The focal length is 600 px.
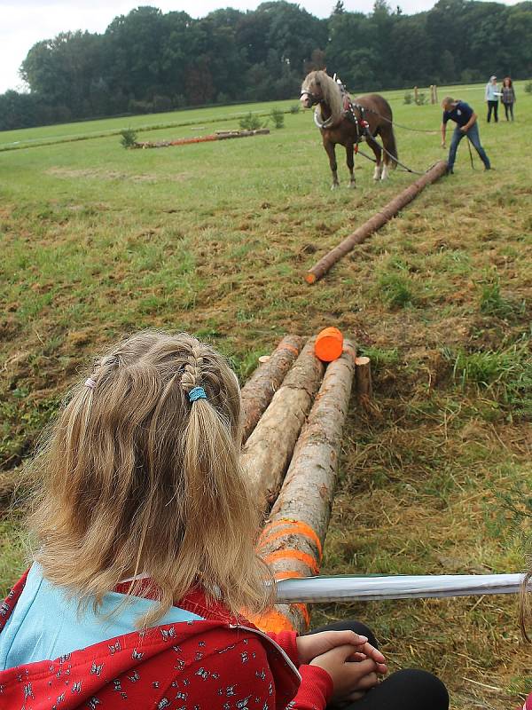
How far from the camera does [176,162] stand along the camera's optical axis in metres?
16.2

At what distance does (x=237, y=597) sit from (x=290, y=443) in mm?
2400

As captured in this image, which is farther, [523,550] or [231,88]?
[231,88]

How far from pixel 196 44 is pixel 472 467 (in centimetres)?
7278

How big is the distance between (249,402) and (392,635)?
6.10ft

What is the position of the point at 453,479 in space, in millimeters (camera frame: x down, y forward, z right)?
(831, 4020, 1251)

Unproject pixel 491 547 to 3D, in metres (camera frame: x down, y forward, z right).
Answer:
(1.05, 3.29, 1.23)

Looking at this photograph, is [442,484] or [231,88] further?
[231,88]

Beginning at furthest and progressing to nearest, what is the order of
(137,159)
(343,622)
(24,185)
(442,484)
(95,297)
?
1. (137,159)
2. (24,185)
3. (95,297)
4. (442,484)
5. (343,622)

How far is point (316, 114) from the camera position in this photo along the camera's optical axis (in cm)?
989

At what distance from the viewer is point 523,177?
928 centimetres

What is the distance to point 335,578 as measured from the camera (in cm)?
216

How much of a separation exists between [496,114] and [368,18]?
204 feet

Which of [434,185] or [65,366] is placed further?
[434,185]

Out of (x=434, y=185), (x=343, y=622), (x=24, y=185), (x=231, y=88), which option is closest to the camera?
(x=343, y=622)

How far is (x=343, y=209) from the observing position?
8883 mm

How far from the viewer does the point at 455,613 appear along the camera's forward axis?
2926 millimetres

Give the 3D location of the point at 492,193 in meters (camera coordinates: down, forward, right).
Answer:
(-2.25, 8.44, 3.17)

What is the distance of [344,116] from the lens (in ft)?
31.9

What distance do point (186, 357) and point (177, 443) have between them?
22 centimetres

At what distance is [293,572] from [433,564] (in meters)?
1.12

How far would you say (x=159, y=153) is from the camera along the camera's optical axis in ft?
61.5

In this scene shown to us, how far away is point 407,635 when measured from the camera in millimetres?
2850
